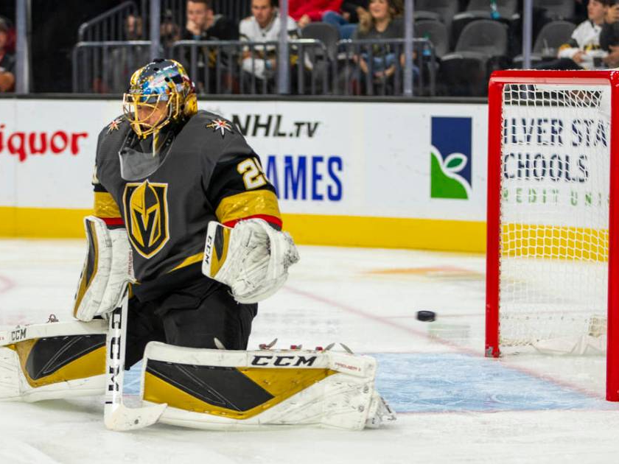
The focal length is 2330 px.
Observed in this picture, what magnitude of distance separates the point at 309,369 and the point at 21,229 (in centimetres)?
915

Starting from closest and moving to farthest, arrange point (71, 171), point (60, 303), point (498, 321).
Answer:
point (498, 321)
point (60, 303)
point (71, 171)

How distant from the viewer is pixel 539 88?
8256 millimetres

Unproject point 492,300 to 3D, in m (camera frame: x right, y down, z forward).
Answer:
(0.66, 0.25, 8.45)

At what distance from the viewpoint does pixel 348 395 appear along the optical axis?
20.4 ft

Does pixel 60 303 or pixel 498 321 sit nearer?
pixel 498 321

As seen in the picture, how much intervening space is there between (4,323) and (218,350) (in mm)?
3497

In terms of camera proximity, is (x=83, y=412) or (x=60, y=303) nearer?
(x=83, y=412)

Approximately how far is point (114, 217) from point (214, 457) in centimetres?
125

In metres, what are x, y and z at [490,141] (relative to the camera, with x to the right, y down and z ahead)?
(0.66, -0.33, 8.46)

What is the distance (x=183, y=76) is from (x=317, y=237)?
805 cm

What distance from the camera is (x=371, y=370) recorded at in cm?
614

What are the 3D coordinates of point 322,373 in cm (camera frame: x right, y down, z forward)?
(3, 38, 628)

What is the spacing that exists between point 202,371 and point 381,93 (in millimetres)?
8531

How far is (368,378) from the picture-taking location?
20.2 ft

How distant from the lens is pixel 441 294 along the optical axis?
36.8 ft

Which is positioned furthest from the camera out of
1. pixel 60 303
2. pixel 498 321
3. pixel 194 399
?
pixel 60 303

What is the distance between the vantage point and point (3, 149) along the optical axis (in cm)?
1513

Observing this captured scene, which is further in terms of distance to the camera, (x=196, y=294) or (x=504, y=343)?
(x=504, y=343)

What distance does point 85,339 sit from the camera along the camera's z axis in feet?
21.9

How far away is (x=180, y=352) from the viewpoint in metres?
6.22

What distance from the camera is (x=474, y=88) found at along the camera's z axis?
14.2m

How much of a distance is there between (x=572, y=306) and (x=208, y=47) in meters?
6.76
